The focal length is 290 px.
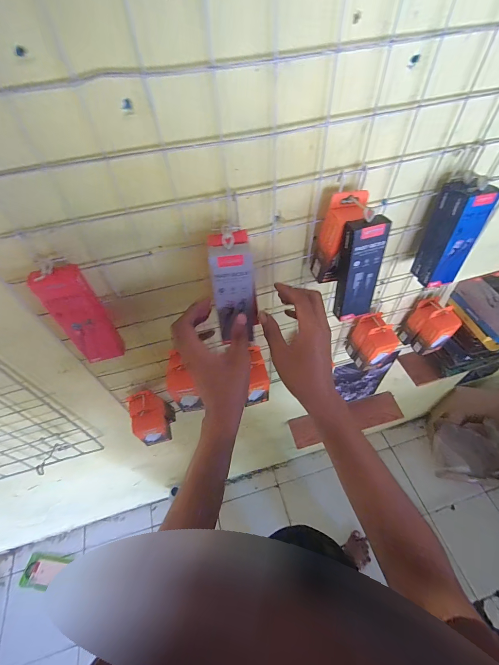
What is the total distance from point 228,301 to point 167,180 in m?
0.15

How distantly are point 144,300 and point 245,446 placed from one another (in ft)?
3.78

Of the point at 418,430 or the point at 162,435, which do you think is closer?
the point at 162,435

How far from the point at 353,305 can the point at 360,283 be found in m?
0.04

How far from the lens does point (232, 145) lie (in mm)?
306

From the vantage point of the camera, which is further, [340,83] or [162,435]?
[162,435]

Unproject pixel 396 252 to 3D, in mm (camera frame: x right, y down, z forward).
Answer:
(259, -142, 517)

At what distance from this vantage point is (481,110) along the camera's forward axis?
356 millimetres

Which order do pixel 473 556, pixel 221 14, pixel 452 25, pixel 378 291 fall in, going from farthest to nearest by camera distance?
pixel 473 556, pixel 378 291, pixel 452 25, pixel 221 14

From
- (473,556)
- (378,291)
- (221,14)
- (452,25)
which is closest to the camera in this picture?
(221,14)

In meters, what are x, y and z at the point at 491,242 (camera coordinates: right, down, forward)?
(0.468, -0.174, 0.565)

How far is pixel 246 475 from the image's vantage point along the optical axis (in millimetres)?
1409

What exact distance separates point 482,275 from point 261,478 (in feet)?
3.99

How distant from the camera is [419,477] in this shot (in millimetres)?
1369

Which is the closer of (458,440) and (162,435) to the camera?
(162,435)

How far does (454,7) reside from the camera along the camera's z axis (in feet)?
0.88

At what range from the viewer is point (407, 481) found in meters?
1.38

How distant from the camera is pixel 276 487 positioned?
4.556 ft

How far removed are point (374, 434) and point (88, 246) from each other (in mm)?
1544

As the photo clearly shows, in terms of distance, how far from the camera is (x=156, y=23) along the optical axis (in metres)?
0.23

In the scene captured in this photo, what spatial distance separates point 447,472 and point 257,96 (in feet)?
5.30

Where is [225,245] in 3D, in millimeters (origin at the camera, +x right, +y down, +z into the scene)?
(-27, -100, 338)

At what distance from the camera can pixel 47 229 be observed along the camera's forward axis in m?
0.33
